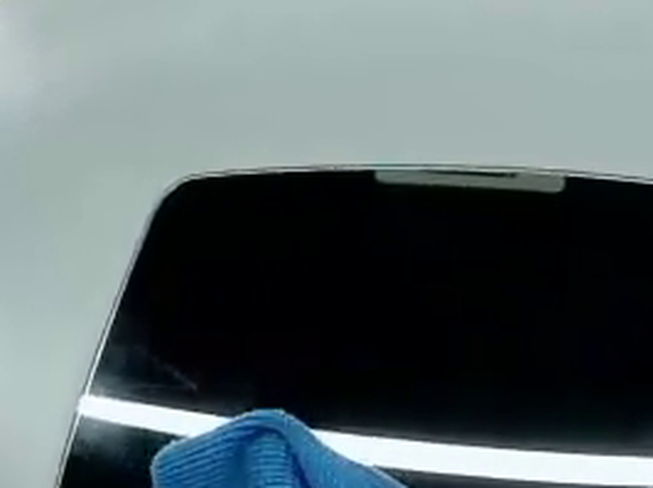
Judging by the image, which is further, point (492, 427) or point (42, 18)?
point (42, 18)

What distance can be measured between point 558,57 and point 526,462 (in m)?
0.185

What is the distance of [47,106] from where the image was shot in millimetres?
326

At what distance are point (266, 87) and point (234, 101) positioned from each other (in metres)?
0.018

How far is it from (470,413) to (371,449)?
3.0 centimetres

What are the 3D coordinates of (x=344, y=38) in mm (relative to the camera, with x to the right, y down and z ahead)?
(11, -112, 263)

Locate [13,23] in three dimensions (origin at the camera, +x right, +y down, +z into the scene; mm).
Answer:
(-376, -298, 520)

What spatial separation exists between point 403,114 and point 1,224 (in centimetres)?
22.9

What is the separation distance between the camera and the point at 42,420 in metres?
0.175

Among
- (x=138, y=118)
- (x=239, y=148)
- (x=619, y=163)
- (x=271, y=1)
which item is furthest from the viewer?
(x=271, y=1)

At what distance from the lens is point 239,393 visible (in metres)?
0.157

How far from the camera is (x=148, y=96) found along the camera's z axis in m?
0.283

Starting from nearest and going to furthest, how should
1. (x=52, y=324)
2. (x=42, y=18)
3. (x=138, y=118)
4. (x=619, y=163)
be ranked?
1. (x=619, y=163)
2. (x=52, y=324)
3. (x=138, y=118)
4. (x=42, y=18)

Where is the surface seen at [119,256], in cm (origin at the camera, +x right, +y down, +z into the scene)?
(-9.0, 0.3, 21.3)

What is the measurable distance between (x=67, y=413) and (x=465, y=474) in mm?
147

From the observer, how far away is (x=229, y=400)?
0.511 feet

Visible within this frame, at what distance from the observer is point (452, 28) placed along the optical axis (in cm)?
24.7

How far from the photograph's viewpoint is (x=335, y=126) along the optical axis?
0.222 metres

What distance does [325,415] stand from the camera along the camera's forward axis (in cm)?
14.6

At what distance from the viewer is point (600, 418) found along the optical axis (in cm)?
12.4

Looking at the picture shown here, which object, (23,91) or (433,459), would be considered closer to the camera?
(433,459)

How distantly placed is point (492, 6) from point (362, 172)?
0.469 ft

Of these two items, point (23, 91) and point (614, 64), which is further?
point (23, 91)
